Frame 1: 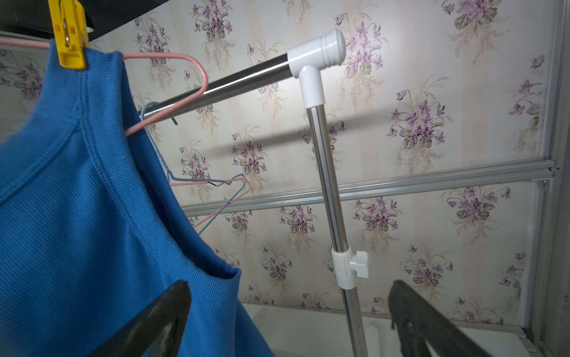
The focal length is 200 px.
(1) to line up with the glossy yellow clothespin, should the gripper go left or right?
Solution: left
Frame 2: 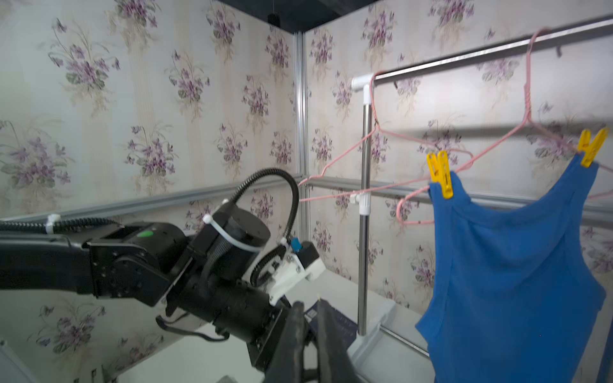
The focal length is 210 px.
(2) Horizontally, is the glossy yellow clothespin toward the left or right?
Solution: right
